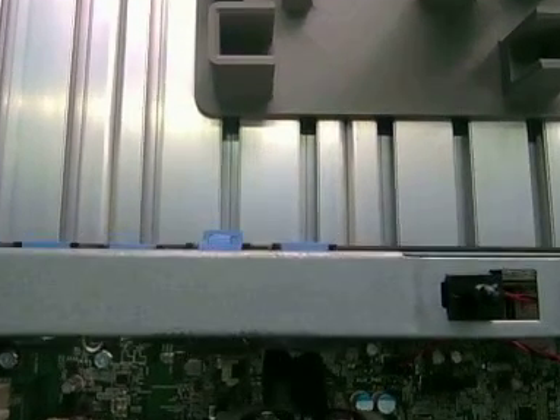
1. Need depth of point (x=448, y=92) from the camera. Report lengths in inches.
Maybe 11.8in.
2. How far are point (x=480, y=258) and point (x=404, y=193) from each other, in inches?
That's roughly 7.0in.
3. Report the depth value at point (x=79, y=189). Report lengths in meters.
About 0.285m from the camera.
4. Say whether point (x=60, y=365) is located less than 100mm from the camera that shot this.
No
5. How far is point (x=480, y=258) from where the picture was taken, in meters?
Somewhere near 0.118m.
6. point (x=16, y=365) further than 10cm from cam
Yes
